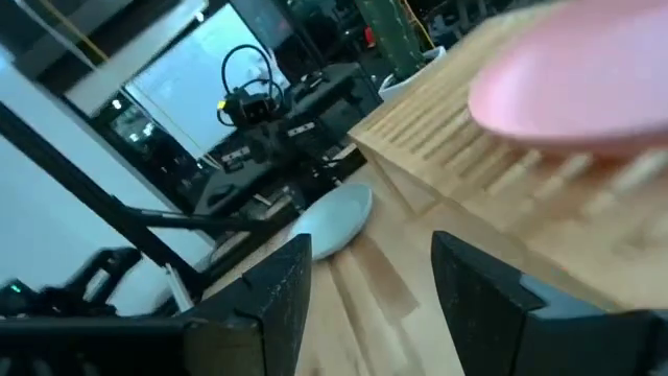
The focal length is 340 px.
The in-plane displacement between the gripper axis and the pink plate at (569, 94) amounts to 12 cm right and 4 cm up.
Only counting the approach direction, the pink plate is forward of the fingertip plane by 11 cm.
